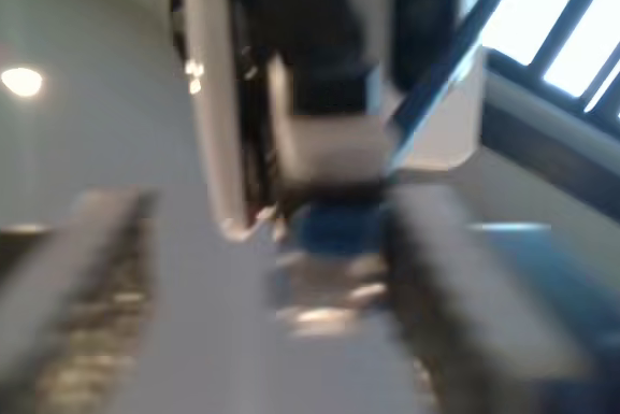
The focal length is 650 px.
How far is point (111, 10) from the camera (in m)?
2.097
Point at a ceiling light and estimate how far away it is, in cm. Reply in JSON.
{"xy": [22, 79], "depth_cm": 195.9}
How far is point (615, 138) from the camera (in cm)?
205.5
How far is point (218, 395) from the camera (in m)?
1.726
